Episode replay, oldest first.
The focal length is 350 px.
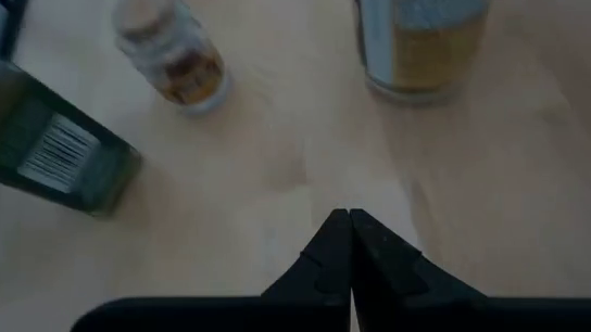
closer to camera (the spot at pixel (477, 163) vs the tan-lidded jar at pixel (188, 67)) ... The spot at pixel (477, 163).
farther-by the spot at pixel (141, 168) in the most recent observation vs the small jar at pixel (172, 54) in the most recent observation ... 3 cm.
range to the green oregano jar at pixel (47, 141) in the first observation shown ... 15 cm.
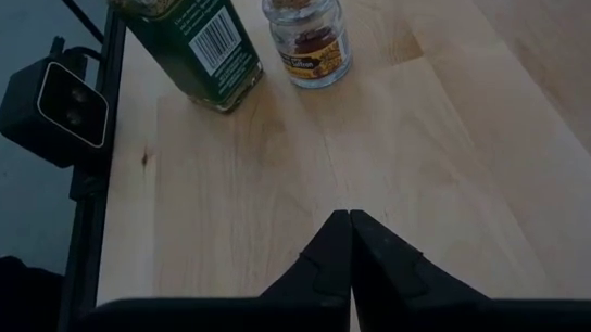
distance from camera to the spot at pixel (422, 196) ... 16 cm.
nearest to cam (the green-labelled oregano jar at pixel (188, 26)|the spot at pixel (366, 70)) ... The green-labelled oregano jar at pixel (188, 26).
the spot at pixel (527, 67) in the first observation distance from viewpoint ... 17 cm.
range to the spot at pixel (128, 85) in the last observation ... 26 cm.
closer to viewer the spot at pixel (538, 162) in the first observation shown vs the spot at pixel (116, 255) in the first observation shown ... The spot at pixel (538, 162) in the first observation shown.
